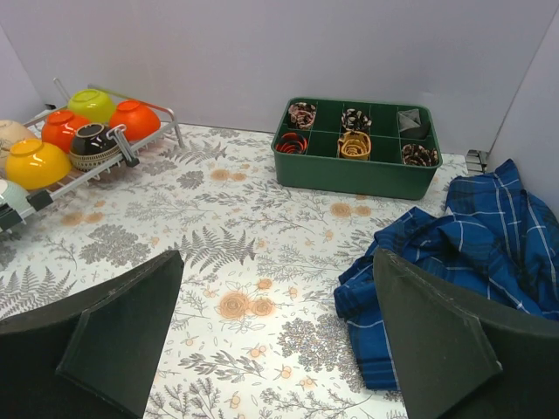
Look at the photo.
- Relative to the point at (465, 367), how far back does the point at (203, 378) sit?
- Estimated 0.344 m.
- Relative to the point at (203, 401), how far back does the point at (144, 179) sit?
- Estimated 0.309 m.
- depth from camera for the point at (187, 390)
- 0.408 m or so.
